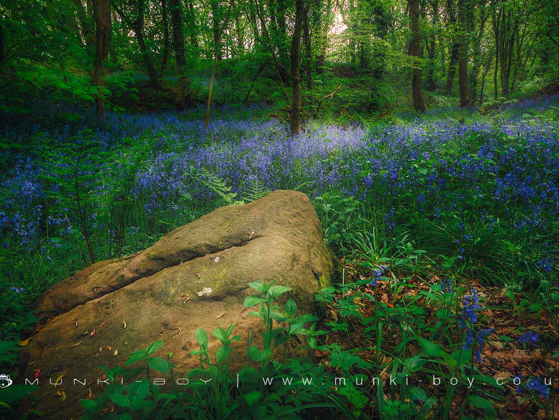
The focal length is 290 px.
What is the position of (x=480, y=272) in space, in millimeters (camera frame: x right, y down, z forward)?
(1949, 608, 2832)

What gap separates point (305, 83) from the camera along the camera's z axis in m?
9.40

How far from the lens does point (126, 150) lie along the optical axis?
3.67 metres

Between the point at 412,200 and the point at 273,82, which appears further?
the point at 273,82

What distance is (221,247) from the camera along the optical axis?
2.40 meters

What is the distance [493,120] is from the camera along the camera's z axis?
7166mm

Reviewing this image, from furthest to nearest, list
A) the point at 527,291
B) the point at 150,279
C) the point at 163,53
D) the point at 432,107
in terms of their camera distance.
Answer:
1. the point at 432,107
2. the point at 163,53
3. the point at 527,291
4. the point at 150,279

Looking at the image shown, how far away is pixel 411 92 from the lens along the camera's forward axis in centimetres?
1871

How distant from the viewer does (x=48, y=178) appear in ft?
8.12

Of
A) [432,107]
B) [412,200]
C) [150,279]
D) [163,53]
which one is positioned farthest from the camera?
[432,107]

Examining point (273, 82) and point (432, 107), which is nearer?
point (273, 82)

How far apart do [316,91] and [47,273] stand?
28.2ft

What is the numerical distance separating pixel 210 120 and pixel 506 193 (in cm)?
971

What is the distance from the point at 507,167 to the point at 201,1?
1408 cm

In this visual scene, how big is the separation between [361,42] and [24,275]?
12195 millimetres

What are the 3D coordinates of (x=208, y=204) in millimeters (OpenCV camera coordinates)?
(-1039, -78, 4326)

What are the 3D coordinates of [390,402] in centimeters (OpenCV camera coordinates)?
(54, 94, 143)

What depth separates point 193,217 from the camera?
394 cm

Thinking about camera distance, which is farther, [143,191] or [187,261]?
[143,191]

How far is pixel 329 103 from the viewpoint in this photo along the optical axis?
1331 cm

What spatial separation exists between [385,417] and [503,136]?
5656 mm

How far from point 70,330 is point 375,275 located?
202 cm

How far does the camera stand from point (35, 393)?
4.96 feet
